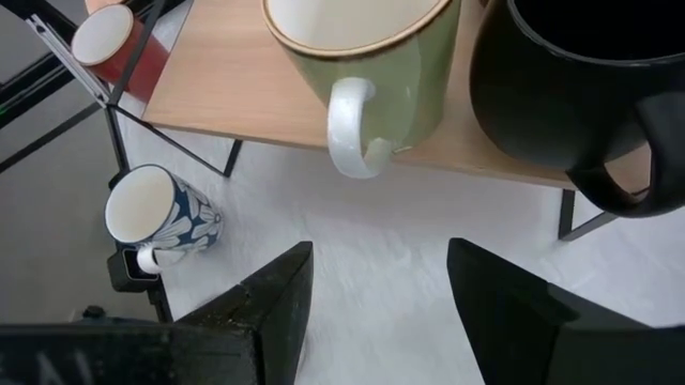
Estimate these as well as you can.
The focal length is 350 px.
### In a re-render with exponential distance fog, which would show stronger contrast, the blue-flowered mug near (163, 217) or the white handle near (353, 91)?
the white handle

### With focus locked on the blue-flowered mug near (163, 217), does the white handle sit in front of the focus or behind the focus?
in front of the focus

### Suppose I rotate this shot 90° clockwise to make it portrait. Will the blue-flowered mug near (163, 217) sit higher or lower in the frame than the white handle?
higher

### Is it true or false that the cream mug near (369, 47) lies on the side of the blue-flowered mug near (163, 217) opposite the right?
false

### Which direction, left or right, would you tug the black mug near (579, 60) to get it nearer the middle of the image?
left

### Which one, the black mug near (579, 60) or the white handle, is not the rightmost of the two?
the white handle

